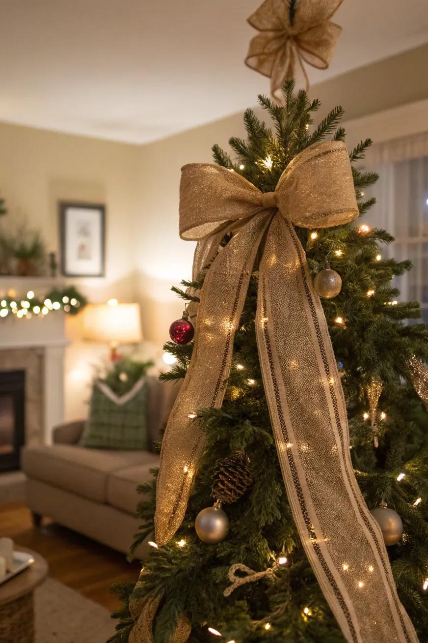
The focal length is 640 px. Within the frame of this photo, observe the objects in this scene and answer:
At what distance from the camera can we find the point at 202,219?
4.30 feet

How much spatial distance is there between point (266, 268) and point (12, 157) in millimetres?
4162

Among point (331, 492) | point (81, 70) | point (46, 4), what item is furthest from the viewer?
point (81, 70)

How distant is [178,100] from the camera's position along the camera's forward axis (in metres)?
4.39

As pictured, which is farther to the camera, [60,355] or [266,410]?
[60,355]

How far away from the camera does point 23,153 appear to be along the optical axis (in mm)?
4965

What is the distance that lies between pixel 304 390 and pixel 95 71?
3176 millimetres

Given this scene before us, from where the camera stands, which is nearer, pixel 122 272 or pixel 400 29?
pixel 400 29

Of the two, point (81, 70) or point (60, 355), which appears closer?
point (81, 70)

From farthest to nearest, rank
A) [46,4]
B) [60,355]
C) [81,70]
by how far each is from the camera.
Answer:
[60,355] → [81,70] → [46,4]

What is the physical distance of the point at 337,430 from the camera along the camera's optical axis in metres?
1.16

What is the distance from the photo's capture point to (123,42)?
11.0ft

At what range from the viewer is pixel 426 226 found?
11.8 ft

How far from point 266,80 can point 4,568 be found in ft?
10.0

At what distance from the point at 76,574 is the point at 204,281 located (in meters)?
2.50

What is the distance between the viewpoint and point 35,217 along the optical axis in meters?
5.03

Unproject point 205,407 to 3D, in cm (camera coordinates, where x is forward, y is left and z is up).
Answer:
(124, 2, -17)

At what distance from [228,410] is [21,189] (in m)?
4.16

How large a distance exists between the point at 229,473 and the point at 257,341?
0.83ft

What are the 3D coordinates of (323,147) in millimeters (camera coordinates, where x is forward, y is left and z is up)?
(1200, -203, 323)

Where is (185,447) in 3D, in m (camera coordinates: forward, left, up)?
(1.26, 0.06, -0.25)

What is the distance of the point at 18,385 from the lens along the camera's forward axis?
4.78 metres

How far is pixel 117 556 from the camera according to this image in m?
3.55
